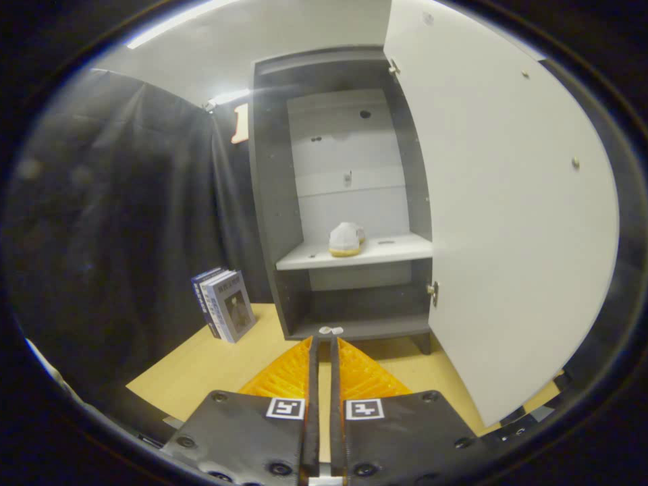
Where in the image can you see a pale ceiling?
(272, 40)

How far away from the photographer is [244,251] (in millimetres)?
955

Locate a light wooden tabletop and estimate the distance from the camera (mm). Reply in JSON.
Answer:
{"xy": [211, 368], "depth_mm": 470}

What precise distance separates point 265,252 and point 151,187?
65.4 cm

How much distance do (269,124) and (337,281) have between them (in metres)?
0.570

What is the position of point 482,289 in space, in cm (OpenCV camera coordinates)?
(19.9, 6.5, 22.0)

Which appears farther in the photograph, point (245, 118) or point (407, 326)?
point (245, 118)

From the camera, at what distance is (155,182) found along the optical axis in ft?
2.138

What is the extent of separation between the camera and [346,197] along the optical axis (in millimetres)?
672

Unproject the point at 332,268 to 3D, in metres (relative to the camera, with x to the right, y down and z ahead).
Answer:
(0.027, 0.095, 0.705)

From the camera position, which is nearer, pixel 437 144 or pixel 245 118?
pixel 437 144

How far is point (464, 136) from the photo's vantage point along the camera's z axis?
8.22 inches

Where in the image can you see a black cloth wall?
(117, 223)

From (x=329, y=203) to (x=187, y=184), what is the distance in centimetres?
65.7

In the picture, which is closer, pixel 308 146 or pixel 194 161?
pixel 308 146

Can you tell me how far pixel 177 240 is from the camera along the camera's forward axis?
2.466ft

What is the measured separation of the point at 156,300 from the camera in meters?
0.613

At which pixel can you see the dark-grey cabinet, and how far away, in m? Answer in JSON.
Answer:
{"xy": [272, 202], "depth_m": 0.458}

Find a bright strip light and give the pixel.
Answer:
(177, 23)

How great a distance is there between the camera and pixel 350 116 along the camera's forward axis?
0.626 meters

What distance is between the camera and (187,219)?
815 millimetres

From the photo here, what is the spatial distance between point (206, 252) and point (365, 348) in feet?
2.587
